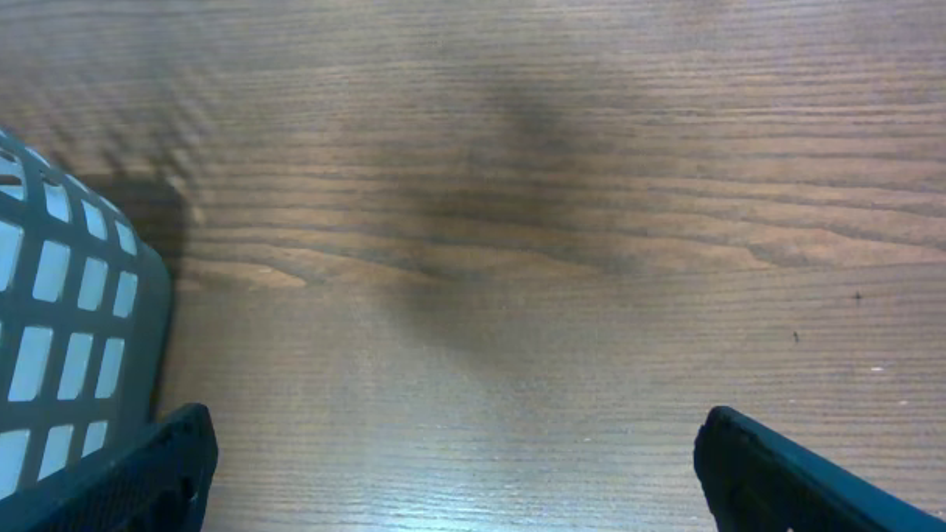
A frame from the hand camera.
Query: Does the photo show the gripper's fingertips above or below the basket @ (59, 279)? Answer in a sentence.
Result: In the photo, the gripper's fingertips are below the basket @ (59, 279).
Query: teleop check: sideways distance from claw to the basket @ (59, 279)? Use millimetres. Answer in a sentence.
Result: Measured sideways from the fingers, the position of the basket @ (59, 279) is 150mm to the left.
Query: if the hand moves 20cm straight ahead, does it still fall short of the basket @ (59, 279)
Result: no
